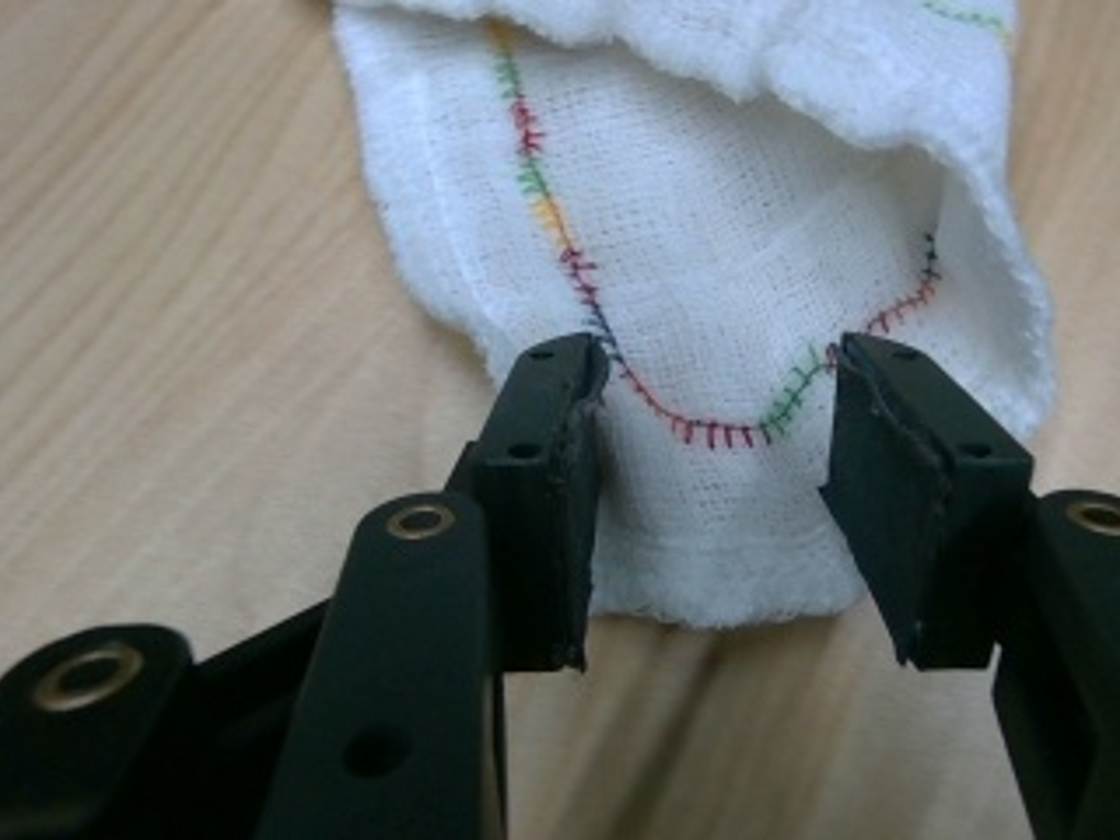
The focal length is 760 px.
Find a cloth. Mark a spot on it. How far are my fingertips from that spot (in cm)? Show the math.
Where the fingertips would meet: at (702, 387), depth ≈ 10.8 cm
Cloth: at (687, 176), depth ≈ 11.4 cm
Ahead = object depth - fingertip depth = 11.4 - 10.8 = 0.6 cm
Right of the fingertips ≈ -0.2 cm
Down from the fingertips ≈ -3.2 cm
Straight-line distance = √(ahead² + right² + down²) = √(0.6² + (-0.2)² + (-3.2)²) = 3.3 cm
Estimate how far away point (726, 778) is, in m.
0.098
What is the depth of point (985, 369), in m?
0.108
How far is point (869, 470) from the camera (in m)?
0.086
